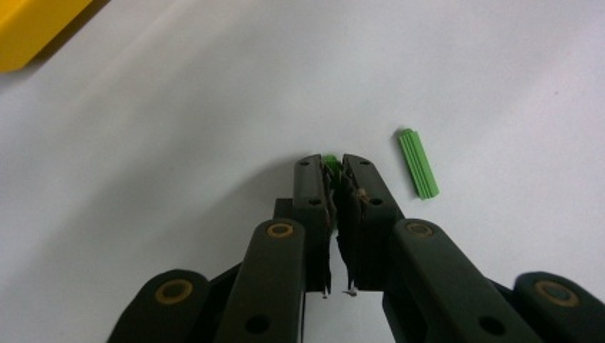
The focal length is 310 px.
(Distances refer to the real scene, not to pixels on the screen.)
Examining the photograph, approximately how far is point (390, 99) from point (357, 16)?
0.032 meters

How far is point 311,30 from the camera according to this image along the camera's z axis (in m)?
0.109

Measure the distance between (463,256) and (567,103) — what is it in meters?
0.098

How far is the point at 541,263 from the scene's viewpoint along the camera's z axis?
0.380 feet

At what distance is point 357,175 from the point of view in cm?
8.4

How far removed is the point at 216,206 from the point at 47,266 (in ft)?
0.192

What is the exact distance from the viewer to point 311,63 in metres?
0.109

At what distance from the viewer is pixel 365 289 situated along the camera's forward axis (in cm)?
8.0

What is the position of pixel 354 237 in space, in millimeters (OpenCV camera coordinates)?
(13, 16, 77)

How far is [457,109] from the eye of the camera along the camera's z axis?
0.371 ft

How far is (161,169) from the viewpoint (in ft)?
0.345

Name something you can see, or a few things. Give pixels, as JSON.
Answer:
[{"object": "small green ribbed plug", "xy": [328, 160]}]

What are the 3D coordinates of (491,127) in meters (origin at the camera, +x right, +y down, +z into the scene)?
(0.070, -0.016, 0.114)

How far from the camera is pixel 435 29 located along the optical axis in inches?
4.44

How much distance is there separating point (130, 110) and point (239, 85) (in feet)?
0.123
